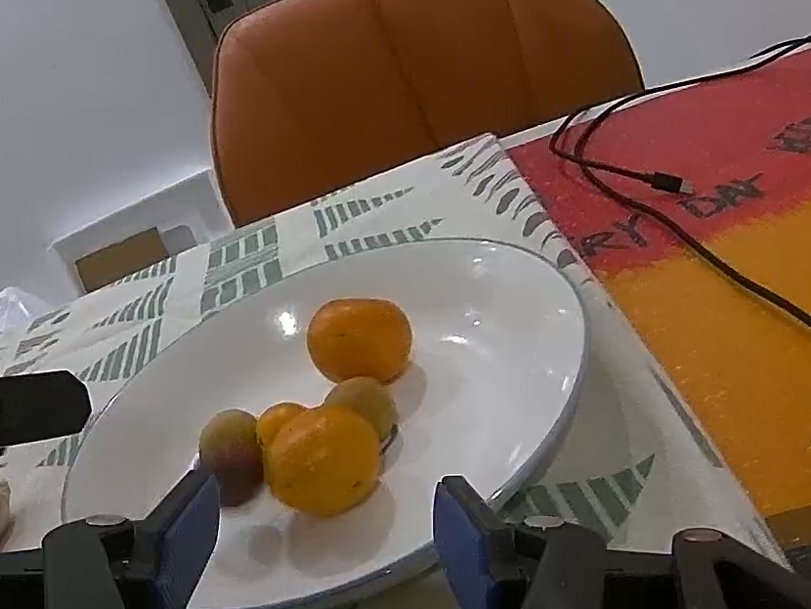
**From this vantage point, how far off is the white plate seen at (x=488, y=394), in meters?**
approximately 0.264 m

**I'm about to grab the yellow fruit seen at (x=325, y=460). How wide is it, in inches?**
approximately 1.5 in

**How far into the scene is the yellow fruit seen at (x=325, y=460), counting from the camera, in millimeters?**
approximately 239 mm

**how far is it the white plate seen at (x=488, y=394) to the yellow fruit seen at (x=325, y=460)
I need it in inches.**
approximately 2.6 in

